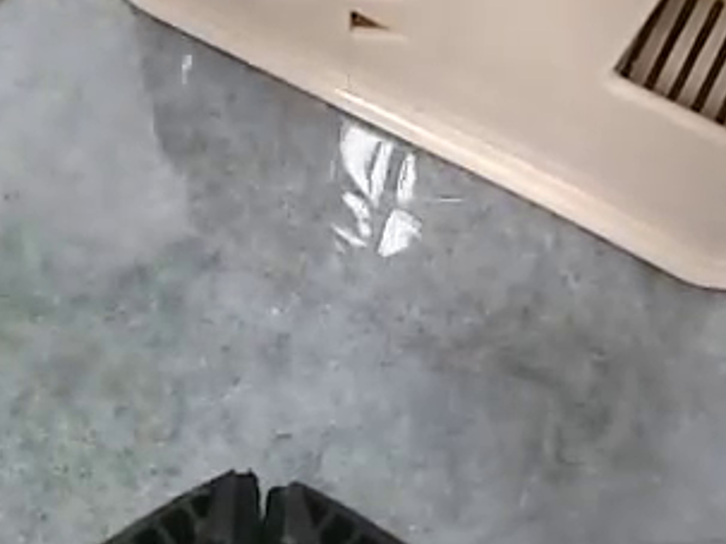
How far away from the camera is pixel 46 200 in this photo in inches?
7.77

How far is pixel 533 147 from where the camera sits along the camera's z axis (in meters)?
0.185

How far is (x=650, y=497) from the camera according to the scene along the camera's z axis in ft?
0.622

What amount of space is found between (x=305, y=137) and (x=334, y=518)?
95 mm

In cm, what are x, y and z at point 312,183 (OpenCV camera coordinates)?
(-0.9, -1.6, 19.9)

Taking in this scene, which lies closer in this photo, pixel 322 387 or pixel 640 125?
pixel 640 125

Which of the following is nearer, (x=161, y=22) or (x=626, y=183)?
(x=626, y=183)

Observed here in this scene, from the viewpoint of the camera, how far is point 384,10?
0.532 ft

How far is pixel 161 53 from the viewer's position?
204 mm

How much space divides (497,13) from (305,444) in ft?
0.273

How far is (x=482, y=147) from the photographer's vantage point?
19.5cm

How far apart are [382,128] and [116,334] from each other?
6.1cm

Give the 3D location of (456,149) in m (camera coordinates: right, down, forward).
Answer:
(0.017, -0.022, 0.197)

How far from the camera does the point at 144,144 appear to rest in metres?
0.200

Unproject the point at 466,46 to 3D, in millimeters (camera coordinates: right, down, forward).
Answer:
(15, -33, 160)

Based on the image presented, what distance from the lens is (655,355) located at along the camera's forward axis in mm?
195

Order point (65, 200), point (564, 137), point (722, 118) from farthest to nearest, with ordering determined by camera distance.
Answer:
1. point (65, 200)
2. point (564, 137)
3. point (722, 118)

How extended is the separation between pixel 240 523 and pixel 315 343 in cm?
6.9

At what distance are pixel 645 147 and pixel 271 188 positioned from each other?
6.9cm

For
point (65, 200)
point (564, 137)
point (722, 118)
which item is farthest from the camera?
point (65, 200)

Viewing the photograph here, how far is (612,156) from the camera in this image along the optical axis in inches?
6.83

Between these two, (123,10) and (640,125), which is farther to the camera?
(123,10)

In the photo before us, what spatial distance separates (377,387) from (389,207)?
33mm
